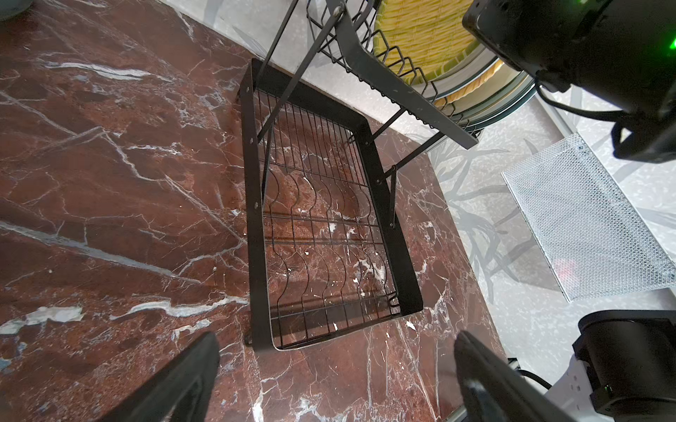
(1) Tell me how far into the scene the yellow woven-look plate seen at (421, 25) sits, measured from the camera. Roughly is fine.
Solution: 29 cm
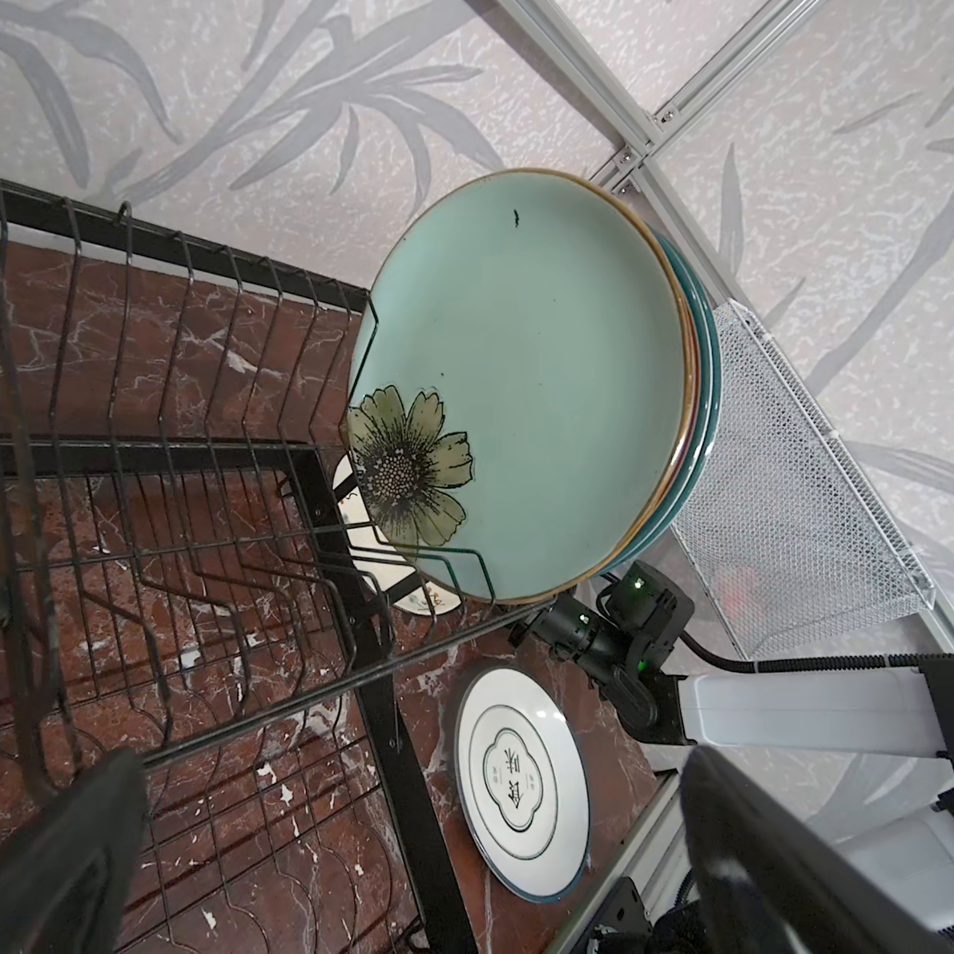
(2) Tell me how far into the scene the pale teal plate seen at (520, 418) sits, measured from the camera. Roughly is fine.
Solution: 28 cm
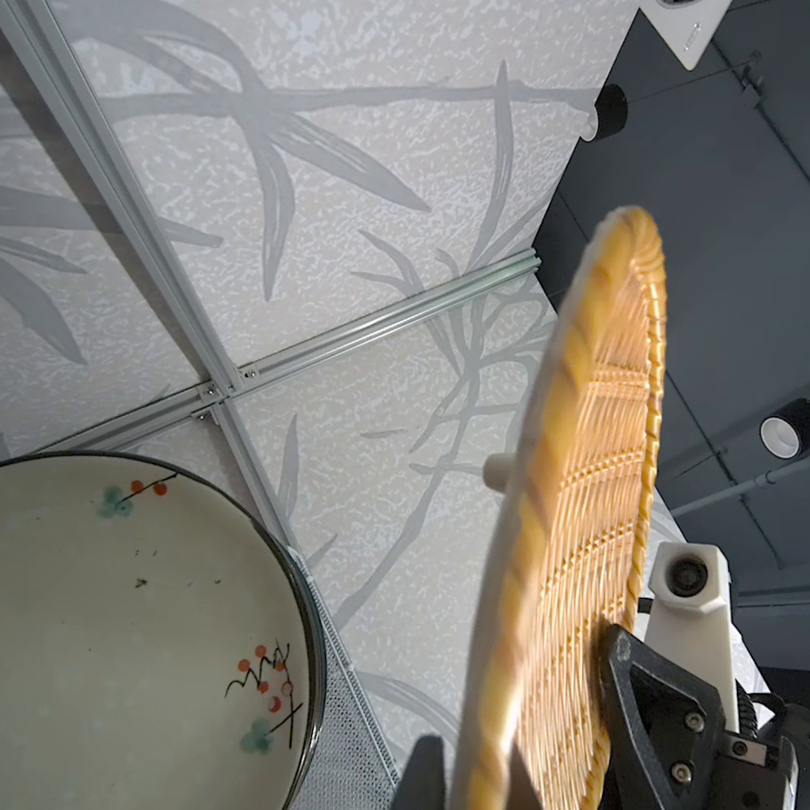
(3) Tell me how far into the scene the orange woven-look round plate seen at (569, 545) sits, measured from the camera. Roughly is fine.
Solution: 16 cm
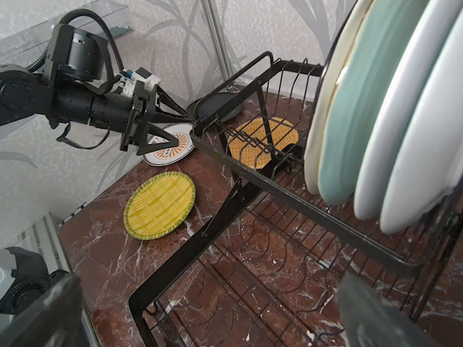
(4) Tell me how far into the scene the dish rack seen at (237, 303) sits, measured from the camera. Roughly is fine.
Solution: 41 cm
